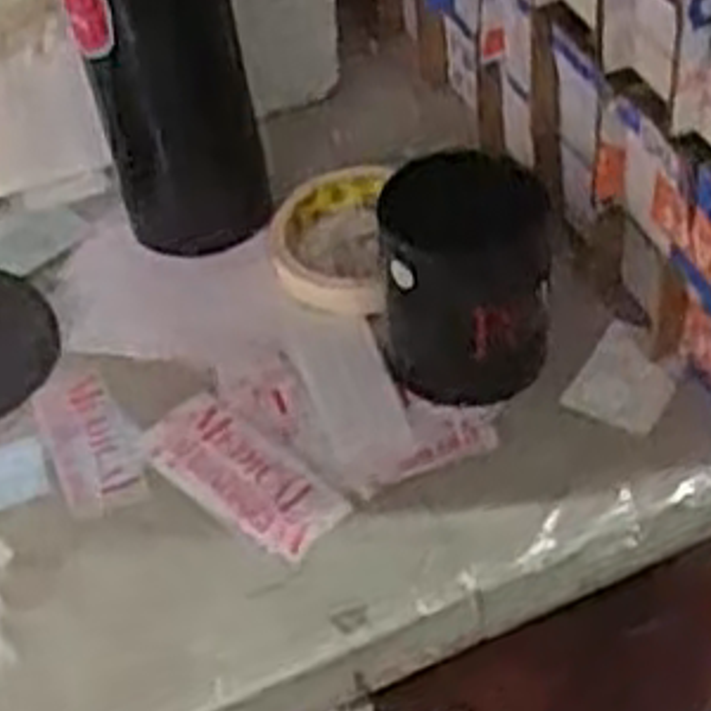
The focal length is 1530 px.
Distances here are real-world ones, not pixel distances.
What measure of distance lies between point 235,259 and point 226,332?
0.148 ft

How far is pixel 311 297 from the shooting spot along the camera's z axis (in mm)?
827

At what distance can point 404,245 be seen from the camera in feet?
2.32

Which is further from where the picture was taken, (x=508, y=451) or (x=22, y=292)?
(x=22, y=292)

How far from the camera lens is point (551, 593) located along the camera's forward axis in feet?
2.31

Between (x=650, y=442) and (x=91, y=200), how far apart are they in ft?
1.23

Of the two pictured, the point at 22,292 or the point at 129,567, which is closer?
the point at 129,567

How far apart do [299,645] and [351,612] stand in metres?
0.03

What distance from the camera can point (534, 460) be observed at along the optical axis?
2.387ft

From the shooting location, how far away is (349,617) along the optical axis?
2.226 feet

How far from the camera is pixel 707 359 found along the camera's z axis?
0.75m

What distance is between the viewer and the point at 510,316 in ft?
2.34

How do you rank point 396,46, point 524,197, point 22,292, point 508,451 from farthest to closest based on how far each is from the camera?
point 396,46
point 22,292
point 508,451
point 524,197

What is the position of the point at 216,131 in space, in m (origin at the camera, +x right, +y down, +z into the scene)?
(-0.079, -0.128, 0.880)

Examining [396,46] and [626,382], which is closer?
[626,382]

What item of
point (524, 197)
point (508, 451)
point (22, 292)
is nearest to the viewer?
point (524, 197)

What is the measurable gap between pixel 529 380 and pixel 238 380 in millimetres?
143

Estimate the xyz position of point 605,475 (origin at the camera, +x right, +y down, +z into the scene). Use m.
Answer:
(0.117, 0.056, 0.715)

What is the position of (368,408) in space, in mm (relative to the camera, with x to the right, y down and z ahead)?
(7, 26, 762)

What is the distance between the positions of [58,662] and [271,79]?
1.291 ft

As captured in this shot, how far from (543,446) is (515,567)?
6.9 cm

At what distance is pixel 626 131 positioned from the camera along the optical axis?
66.5cm

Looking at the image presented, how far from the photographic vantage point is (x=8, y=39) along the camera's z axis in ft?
2.72
